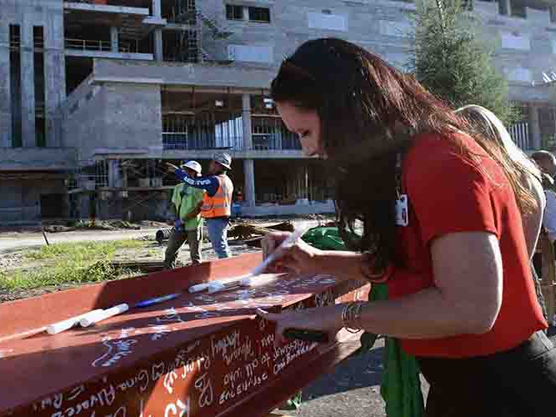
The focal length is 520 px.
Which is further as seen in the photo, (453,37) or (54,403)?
(453,37)

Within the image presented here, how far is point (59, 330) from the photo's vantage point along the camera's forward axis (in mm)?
2218

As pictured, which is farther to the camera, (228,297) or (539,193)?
(228,297)

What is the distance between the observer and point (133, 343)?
1892 millimetres

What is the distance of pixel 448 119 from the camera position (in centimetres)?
133

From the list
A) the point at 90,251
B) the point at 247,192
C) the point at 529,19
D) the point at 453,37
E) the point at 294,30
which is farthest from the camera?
the point at 529,19

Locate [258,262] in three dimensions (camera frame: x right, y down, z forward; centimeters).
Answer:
(-15, 41, 395)

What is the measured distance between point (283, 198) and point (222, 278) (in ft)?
118

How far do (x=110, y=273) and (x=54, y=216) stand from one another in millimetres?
32492

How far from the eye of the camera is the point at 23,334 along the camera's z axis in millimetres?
2235

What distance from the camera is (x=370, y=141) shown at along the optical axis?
1.25 metres

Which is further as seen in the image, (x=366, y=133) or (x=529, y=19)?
(x=529, y=19)

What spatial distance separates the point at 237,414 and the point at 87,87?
102 ft

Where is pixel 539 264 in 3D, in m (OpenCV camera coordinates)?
(2.98, 0.64, 6.04)

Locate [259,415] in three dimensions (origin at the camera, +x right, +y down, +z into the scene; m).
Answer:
(-0.08, 0.94, 2.37)

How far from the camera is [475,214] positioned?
43.1 inches

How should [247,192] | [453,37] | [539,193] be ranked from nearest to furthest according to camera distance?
[539,193]
[453,37]
[247,192]

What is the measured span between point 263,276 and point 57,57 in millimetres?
40163

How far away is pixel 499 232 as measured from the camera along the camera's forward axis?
3.86 feet

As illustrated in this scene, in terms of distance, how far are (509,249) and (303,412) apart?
2.59m

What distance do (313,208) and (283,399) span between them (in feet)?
95.7

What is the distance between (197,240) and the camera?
334 inches

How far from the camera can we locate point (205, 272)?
3454 millimetres
